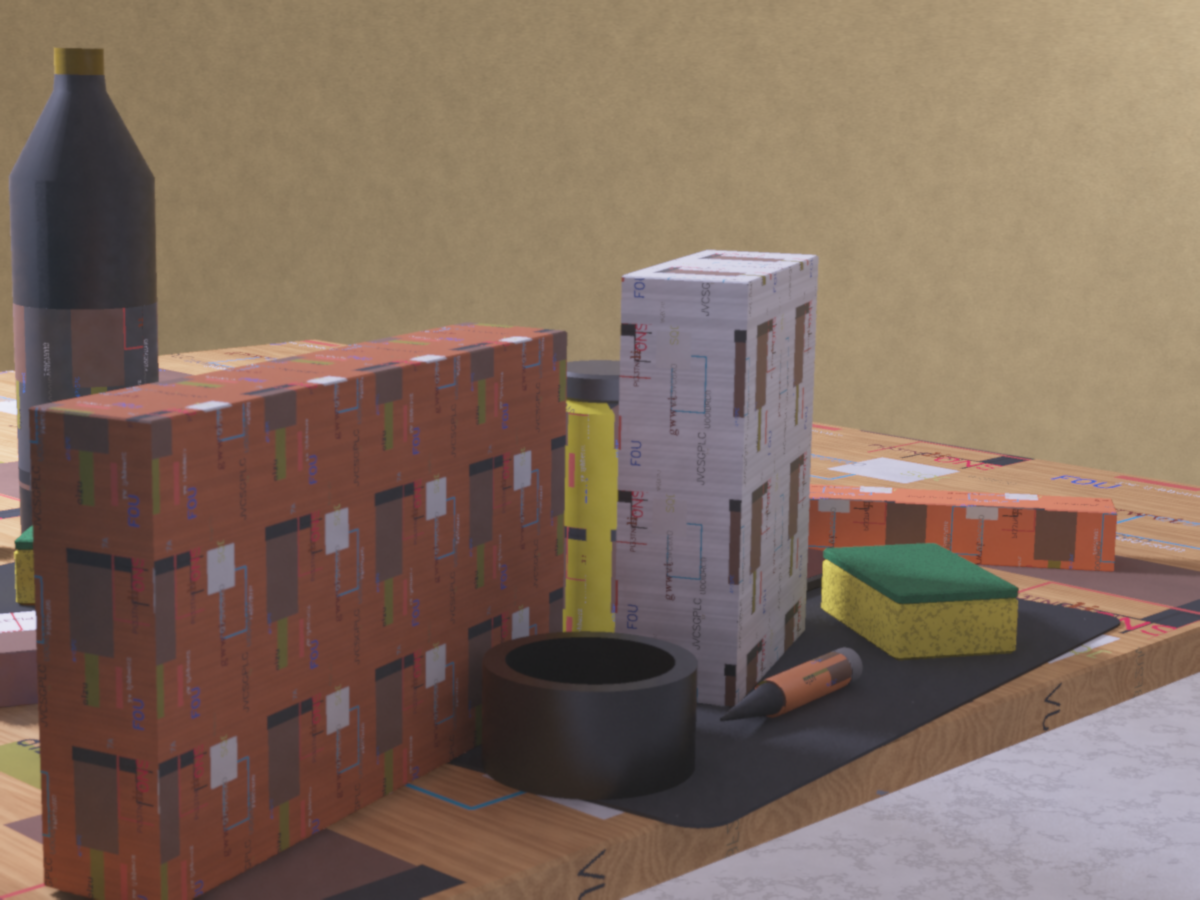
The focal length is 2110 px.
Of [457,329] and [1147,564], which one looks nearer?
[457,329]

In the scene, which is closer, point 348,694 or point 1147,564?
point 348,694

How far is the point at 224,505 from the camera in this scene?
77.9cm

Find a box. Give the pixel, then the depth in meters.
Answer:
(716, 460), 1.012 meters

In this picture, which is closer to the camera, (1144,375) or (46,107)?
(46,107)

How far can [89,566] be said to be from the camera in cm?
76.1

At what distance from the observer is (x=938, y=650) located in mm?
1122

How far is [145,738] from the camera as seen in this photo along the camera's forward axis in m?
0.761

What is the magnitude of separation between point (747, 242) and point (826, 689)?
394.0 centimetres

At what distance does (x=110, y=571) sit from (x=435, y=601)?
19.5 cm

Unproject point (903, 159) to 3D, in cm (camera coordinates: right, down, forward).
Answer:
(67.3, -64.4, 468.3)

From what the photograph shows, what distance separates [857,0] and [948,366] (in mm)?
837

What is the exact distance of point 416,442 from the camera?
0.893 meters

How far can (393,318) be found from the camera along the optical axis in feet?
18.200

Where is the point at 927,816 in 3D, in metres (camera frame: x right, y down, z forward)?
(0.457, 0.512, 2.951)

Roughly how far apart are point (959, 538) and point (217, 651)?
0.671m

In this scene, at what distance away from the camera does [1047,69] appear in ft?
14.671

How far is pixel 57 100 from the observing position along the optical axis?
1286 millimetres
